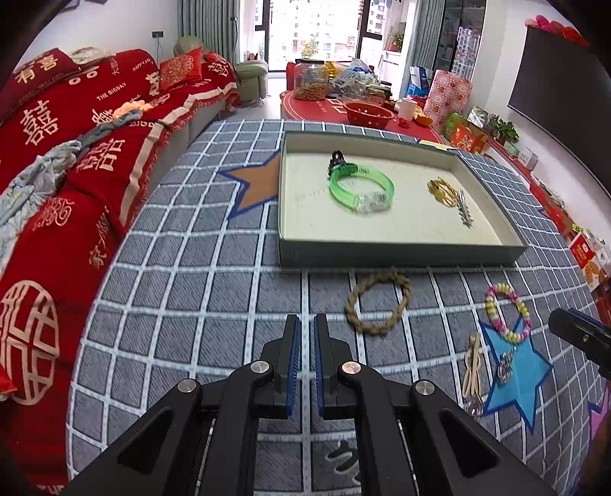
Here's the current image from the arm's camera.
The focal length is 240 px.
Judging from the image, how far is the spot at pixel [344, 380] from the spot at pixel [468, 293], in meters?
0.187
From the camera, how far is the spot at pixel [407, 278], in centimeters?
19.4
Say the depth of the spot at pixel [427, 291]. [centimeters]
18.9
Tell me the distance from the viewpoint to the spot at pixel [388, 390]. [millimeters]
63
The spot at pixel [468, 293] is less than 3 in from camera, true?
no
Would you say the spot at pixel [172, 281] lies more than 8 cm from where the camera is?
yes
